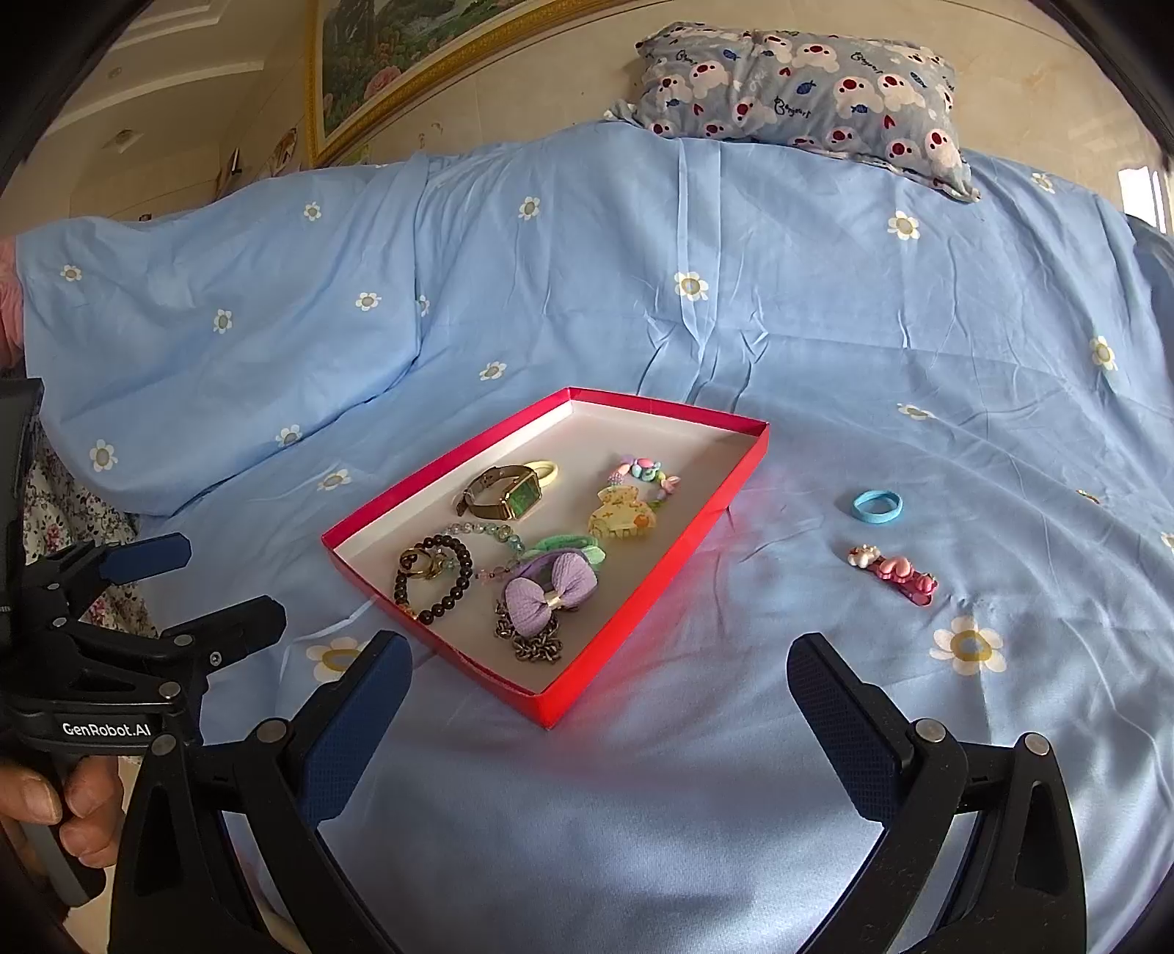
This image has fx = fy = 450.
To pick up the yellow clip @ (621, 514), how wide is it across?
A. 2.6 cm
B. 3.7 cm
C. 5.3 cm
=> B. 3.7 cm
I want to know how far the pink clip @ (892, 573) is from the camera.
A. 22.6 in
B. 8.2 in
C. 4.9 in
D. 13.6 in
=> B. 8.2 in
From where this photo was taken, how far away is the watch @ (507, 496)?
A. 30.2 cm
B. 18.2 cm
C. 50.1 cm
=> A. 30.2 cm
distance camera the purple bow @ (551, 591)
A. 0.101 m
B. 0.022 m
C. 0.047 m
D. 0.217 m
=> D. 0.217 m
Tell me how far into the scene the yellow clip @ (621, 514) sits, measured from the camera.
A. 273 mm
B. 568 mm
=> A. 273 mm
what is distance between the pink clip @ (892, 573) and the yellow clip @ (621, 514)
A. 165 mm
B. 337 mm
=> A. 165 mm
